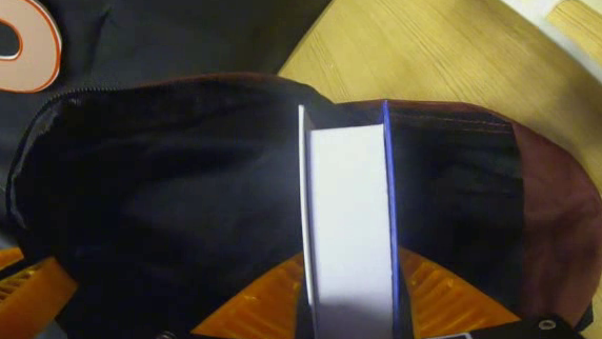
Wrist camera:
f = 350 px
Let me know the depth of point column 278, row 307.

about 11.1 centimeters

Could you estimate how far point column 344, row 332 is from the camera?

about 12.1 centimeters

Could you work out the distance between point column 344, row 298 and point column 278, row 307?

about 2.7 centimeters

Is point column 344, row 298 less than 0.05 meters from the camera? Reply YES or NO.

NO

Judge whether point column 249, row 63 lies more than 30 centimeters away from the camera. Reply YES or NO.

YES

